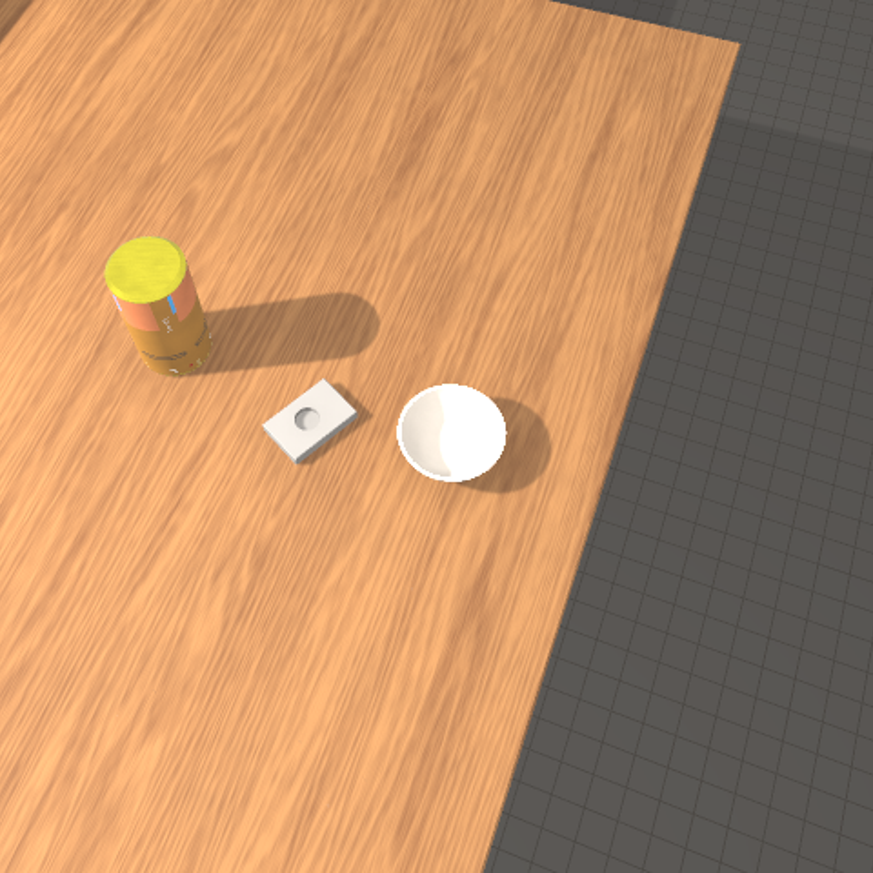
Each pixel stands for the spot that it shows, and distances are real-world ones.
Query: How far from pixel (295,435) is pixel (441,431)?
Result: Approximately 12.4 cm
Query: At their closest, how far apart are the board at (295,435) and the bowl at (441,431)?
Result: Approximately 4.4 cm
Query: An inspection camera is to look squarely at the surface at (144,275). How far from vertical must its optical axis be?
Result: Approximately 0°
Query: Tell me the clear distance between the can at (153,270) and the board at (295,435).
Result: Approximately 8.9 cm
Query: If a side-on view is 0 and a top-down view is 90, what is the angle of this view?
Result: Approximately 63°
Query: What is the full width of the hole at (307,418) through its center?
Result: Approximately 2.2 cm
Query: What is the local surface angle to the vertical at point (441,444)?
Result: Approximately 90°
